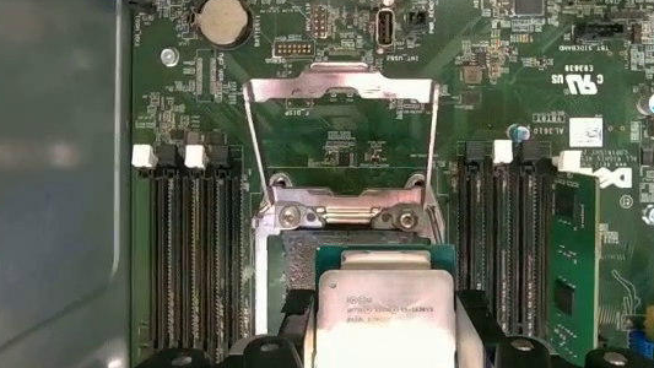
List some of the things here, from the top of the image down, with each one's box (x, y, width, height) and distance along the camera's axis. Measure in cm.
- metal CPU socket bracket: [243, 63, 202, 271], 18.9 cm
- black memory slot: [225, 148, 19, 197], 19.7 cm
- black memory slot: [507, 161, 18, 174], 19.0 cm
- black memory slot: [485, 166, 29, 166], 19.1 cm
- black memory slot: [166, 177, 21, 170], 19.6 cm

